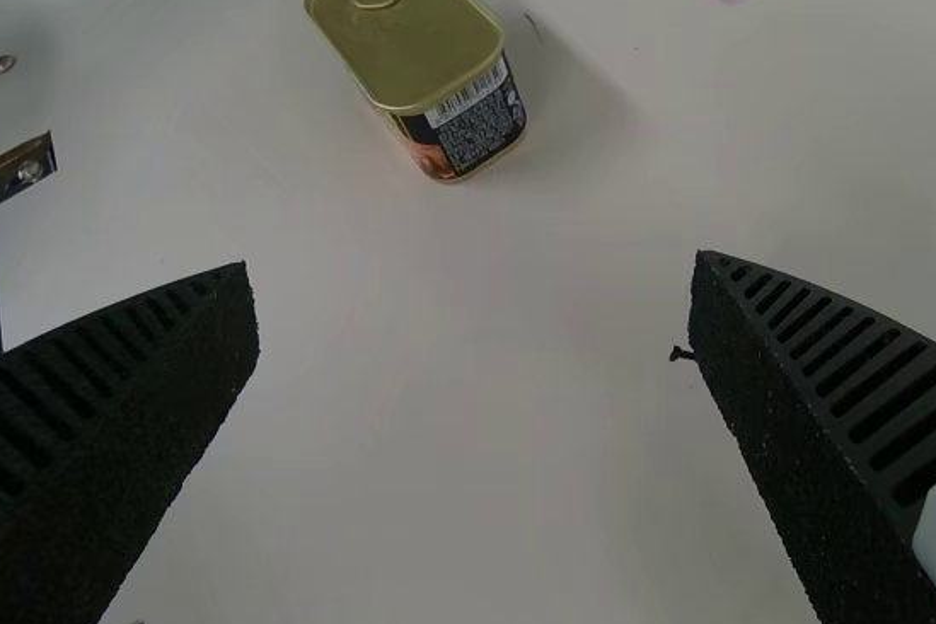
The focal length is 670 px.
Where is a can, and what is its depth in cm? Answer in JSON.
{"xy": [413, 36], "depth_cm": 26.2}
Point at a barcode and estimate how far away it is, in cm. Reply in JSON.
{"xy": [486, 84], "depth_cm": 25.0}
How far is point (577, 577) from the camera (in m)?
0.199
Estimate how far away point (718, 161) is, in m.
0.257
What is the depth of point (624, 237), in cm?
25.0
